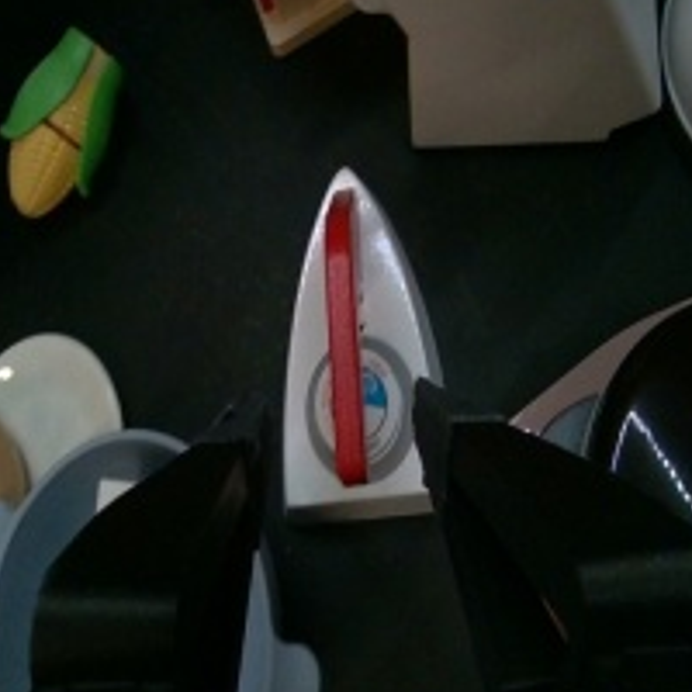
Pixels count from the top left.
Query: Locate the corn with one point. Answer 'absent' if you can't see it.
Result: (x=53, y=115)
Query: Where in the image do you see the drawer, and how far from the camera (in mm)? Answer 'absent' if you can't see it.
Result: absent
